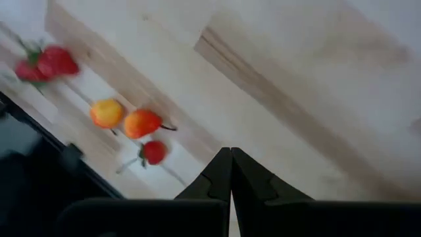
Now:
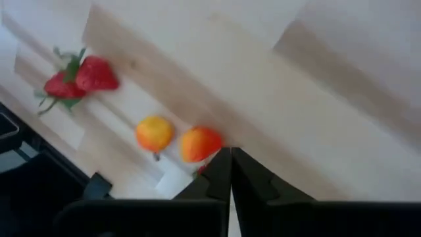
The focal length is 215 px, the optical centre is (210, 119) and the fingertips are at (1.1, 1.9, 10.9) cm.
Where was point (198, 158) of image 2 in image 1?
[138, 135]
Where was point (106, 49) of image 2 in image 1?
[66, 38]
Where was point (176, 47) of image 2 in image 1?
[121, 42]
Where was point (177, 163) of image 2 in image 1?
[129, 138]
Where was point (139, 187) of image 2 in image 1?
[103, 155]
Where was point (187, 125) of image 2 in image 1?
[133, 106]
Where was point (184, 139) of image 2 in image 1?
[128, 119]
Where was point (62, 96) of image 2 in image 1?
[30, 79]
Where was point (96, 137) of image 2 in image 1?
[65, 113]
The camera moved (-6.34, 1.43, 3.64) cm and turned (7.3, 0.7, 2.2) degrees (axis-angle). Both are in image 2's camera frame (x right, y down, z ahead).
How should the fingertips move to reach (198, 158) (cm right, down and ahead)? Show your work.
In image 1: (138, 135)
Lens distortion: small
With the camera's turn undone = (138, 135) rotated by (-7.3, -0.7, -2.2) degrees = (135, 166)
Shift in x = 135 - 198 = -63 px
Pixels from centre = 135 - 210 = -75 px
Depth = (focal length * move right - pixels from centre * move ahead) / shift = (215 * (-6.34) - (-75) * 3.64) / (-63) = (-1363.1 - (-273)) / (-63) = -1090.1 / (-63) = 17.3 cm
Right of the camera = (x - centre x) * depth / focal length = (198 - 210) * 17.3 / 215 = -1.0 cm
Down from the camera = (y - centre y) * depth / focal length = (158 - 119) * 17.3 / 215 = 3.1 cm
Offset = (right, down, depth) - fingertips = (-1.0, 3.1, 17.3) - (1.1, 1.9, 10.9) = (-2.1, 1.2, 6.4) cm
If I closed now, would that point be between the fingertips? no
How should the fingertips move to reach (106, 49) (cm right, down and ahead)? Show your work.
In image 1: (66, 38)
Lens distortion: small
With the camera's turn undone = (66, 38) rotated by (-7.3, -0.7, -2.2) degrees = (65, 73)
Shift in x = 65 - 106 = -41 px
Pixels from centre = 65 - 210 = -145 px
Depth = (focal length * move right - pixels from centre * move ahead) / shift = (215 * (-6.34) - (-145) * 3.64) / (-41) = (-1363.1 - (-527.8)) / (-41) = -835.3 / (-41) = 20.4 cm
Right of the camera = (x - centre x) * depth / focal length = (106 - 210) * 20.4 / 215 = -9.9 cm
Down from the camera = (y - centre y) * depth / focal length = (49 - 119) * 20.4 / 215 = -6.6 cm
Offset = (right, down, depth) - fingertips = (-9.9, -6.6, 20.4) - (1.1, 1.9, 10.9) = (-11.0, -8.5, 9.5) cm
If I closed now, would that point be between the fingertips? no
